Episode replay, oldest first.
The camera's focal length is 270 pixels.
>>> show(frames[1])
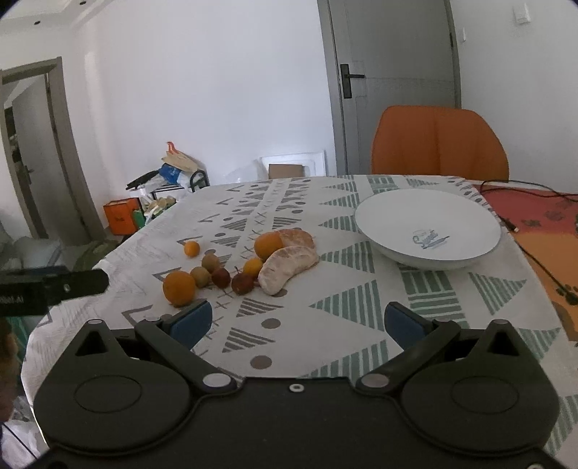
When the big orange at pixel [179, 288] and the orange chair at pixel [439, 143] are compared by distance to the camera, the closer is the big orange.
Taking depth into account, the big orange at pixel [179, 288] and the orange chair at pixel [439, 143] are 861 millimeters apart.
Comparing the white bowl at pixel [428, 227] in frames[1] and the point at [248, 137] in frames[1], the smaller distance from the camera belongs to the white bowl at pixel [428, 227] in frames[1].
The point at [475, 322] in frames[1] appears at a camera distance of 214 millimeters.
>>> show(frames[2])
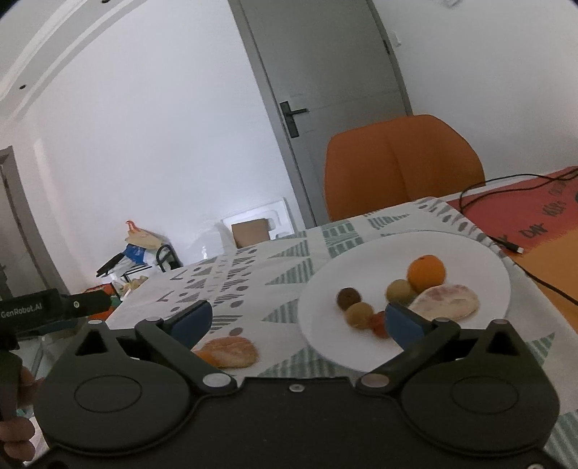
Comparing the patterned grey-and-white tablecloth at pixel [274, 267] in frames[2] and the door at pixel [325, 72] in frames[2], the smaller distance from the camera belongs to the patterned grey-and-white tablecloth.
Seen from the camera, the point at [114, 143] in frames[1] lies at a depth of 2028 millimeters.
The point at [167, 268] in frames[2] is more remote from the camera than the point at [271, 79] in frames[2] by 344 millimeters.
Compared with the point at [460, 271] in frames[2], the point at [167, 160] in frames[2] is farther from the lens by 1437 millimeters.
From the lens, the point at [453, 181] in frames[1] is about 526 millimeters away.
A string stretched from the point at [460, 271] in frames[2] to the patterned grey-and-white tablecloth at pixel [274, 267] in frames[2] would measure 279 millimeters.
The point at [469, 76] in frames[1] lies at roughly 1169 millimeters from the camera.
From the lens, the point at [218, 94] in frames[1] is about 1700 millimeters away.
